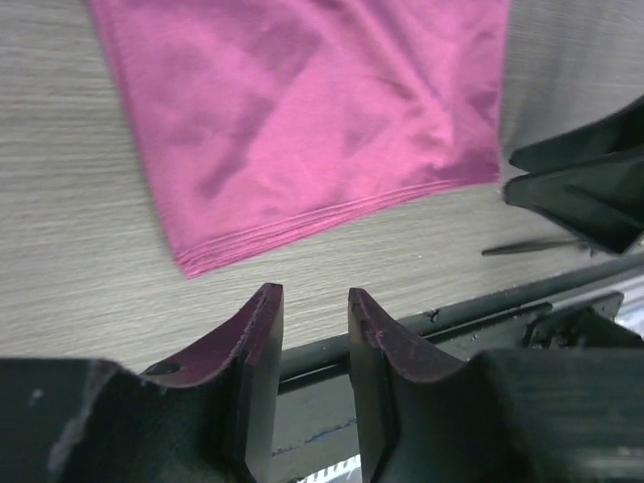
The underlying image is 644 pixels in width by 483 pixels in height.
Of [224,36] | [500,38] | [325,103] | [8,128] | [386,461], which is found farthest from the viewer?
[500,38]

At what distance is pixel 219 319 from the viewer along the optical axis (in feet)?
0.832

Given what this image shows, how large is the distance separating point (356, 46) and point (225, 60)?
0.076 metres

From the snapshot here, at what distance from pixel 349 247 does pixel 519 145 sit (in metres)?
0.176

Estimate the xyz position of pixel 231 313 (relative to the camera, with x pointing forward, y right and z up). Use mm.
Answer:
(256, -59, -45)

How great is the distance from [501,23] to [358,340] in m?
0.261

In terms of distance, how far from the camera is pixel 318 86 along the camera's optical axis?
224 millimetres

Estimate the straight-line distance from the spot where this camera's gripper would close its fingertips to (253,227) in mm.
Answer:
102

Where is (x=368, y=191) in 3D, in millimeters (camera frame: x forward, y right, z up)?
(271, 31, 36)

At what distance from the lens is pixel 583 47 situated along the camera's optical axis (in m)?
0.322

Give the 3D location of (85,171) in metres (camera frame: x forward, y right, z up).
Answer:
(0.187, -0.113, 0.034)

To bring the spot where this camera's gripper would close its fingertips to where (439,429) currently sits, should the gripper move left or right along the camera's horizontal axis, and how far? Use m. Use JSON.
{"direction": "right", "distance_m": 0.019}

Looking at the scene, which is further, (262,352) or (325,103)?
(325,103)

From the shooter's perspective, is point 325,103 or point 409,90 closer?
point 325,103

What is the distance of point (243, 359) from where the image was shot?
81mm

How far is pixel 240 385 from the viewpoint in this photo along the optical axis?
7.6cm

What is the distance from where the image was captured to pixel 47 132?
174 mm

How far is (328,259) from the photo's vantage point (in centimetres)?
27.8

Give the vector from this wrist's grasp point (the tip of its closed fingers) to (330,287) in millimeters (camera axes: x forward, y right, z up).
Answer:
(139, 9, -14)

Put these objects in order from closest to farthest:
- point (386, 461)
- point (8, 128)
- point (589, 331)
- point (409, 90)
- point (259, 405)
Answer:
1. point (386, 461)
2. point (259, 405)
3. point (8, 128)
4. point (409, 90)
5. point (589, 331)

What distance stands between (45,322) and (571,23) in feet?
1.352

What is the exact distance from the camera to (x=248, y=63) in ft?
0.663

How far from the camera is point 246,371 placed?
0.081 meters

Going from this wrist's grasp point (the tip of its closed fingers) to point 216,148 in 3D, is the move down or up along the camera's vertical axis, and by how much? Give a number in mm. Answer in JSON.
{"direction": "up", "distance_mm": 69}

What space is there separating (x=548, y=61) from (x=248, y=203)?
10.44 inches

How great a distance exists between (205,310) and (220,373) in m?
0.190

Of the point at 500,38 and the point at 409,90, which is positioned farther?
the point at 500,38
